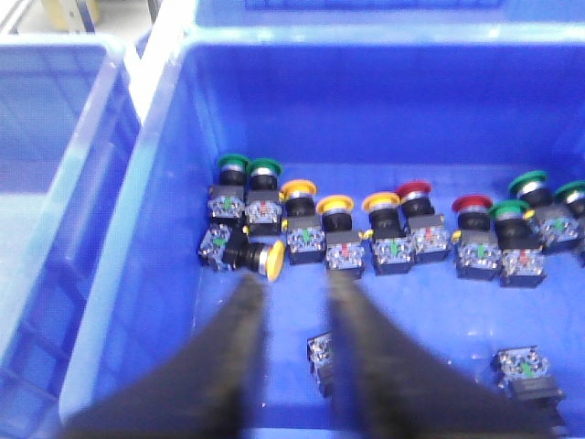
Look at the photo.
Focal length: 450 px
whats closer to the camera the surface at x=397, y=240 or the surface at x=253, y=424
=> surface at x=253, y=424
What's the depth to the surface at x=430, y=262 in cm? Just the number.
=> 43.6
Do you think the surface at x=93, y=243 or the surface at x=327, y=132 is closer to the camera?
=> surface at x=93, y=243
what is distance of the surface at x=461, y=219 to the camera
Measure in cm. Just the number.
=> 44.2
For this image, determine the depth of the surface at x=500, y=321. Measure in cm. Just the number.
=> 40.1
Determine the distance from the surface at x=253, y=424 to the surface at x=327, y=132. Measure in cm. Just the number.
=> 39.1
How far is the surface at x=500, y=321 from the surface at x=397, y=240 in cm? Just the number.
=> 11.3
